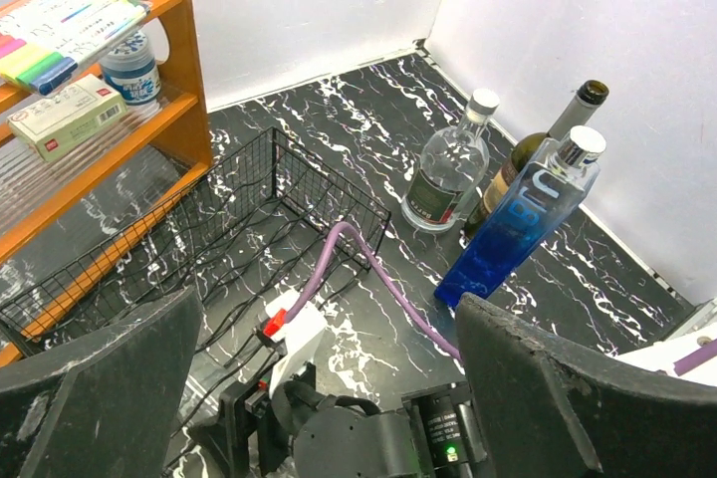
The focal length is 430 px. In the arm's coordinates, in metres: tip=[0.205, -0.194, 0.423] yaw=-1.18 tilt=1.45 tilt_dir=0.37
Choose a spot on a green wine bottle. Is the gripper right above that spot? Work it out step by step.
Green wine bottle: pixel (593, 94)
Spot straight below the gripper: (285, 425)
Gap right in the picture ≈ 0.299 m
Gap up in the picture ≈ 0.313 m
Picture right, in the arm's axes = (cos(yaw), sin(yaw)) = (cos(-1.18), sin(-1.18)) = (0.381, -0.925)
Picture up, in the arm's axes = (-sin(yaw), cos(yaw)) = (0.925, 0.381)
Move = gap right × picture right + gap up × picture up = 0.299 × (0.381, -0.925) + 0.313 × (0.925, 0.381) = (0.403, -0.157) m
New position = tip + move = (0.205, -0.194) + (0.403, -0.157) = (0.608, -0.351) m
Distance to move = √(0.403² + (-0.157)²) = 0.433 m
Lined up (within 0.02 m)? 0.433 ≥ 0.02, so no
